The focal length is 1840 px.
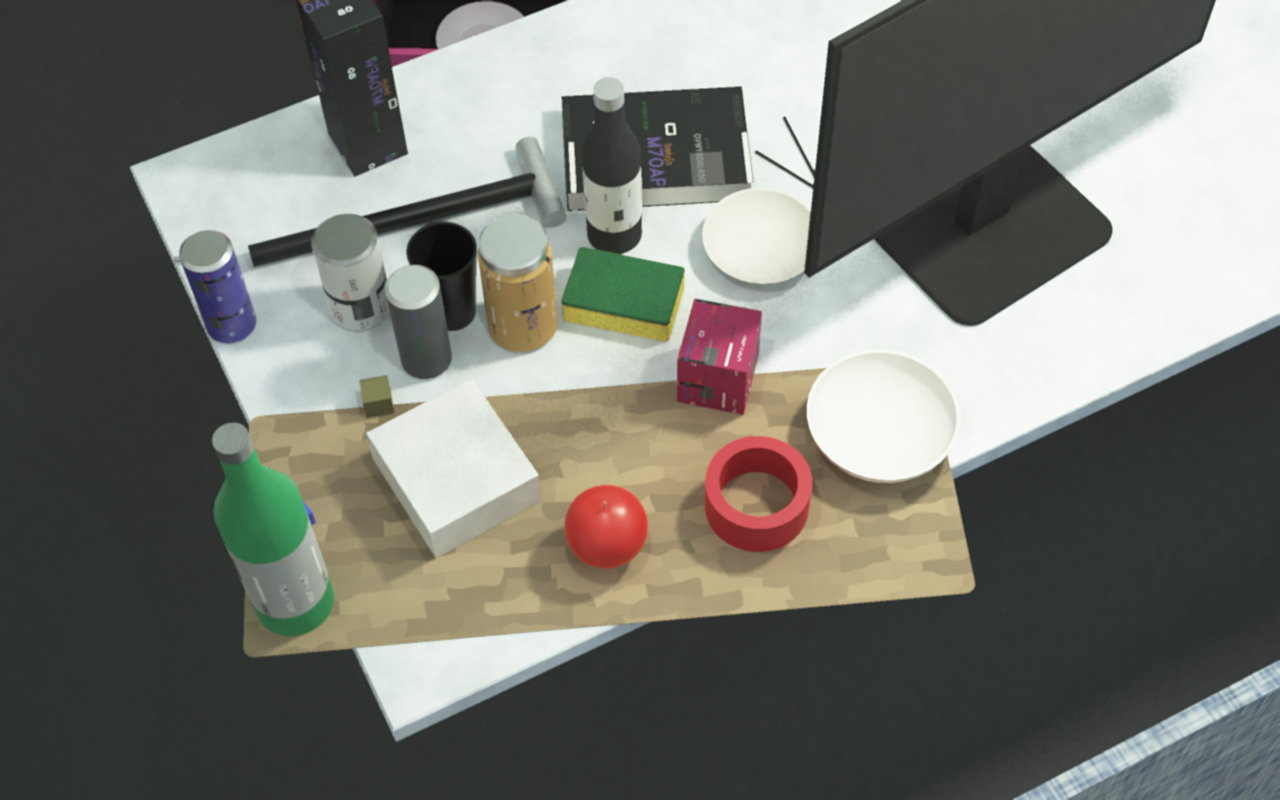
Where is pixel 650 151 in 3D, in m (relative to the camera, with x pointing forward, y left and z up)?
(2.005, -0.011, 0.271)

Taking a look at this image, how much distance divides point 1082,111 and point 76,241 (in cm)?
160.7

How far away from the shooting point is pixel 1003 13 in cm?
164.1

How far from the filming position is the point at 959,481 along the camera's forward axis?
8.412 ft

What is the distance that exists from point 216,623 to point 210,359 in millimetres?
429

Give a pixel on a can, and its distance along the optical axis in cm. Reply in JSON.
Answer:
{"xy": [218, 286], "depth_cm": 182.8}

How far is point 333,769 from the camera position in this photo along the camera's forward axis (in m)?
2.352

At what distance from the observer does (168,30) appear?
3.039 m

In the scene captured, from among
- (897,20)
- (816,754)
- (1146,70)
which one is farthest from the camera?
(816,754)

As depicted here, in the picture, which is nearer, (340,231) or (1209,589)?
(340,231)

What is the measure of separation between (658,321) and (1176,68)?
0.700m

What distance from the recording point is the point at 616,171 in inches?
72.96

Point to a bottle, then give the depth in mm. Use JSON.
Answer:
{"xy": [270, 539], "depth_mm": 1579}

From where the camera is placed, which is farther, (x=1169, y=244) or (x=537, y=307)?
(x=1169, y=244)

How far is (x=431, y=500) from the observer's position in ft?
5.749

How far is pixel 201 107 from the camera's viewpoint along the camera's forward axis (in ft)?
9.675

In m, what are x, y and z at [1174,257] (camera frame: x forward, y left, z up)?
(1.958, -0.570, 0.152)

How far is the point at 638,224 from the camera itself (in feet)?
6.401

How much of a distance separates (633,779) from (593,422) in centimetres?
66.7
